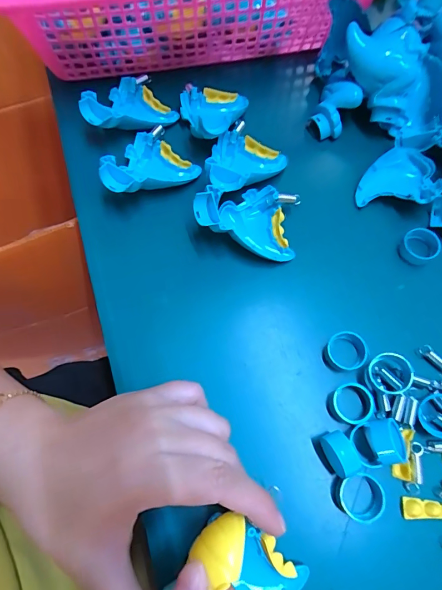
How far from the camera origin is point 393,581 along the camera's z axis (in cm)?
21.3

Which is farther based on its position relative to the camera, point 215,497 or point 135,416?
point 135,416

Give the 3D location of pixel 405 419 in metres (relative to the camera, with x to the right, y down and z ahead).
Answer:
(0.115, 0.078, 0.229)

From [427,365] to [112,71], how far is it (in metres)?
0.35

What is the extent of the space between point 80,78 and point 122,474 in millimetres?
333

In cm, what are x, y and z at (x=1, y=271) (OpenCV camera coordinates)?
(-22.4, -2.4, 37.5)

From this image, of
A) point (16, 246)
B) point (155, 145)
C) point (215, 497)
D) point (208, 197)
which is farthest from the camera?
point (16, 246)

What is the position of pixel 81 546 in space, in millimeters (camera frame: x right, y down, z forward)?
(-67, 121, 175)

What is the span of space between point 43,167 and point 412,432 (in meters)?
0.73

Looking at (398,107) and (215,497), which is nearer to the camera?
(215,497)

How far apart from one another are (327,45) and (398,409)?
30.8 cm

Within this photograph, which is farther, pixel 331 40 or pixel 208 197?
pixel 331 40

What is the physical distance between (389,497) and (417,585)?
4.7 cm

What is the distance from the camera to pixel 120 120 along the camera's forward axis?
0.30m

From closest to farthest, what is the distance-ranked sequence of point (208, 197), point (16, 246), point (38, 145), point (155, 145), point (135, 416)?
point (135, 416) → point (208, 197) → point (155, 145) → point (16, 246) → point (38, 145)

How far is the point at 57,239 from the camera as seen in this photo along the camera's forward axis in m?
0.37

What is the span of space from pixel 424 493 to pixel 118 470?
183 millimetres

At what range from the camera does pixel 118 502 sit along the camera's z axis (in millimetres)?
170

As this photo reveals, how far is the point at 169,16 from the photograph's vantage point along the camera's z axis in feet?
0.94

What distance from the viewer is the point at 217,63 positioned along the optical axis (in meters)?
0.34

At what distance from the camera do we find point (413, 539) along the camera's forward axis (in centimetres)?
21.3

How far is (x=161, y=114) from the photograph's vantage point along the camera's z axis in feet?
1.04

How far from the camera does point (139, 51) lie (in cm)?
31.2
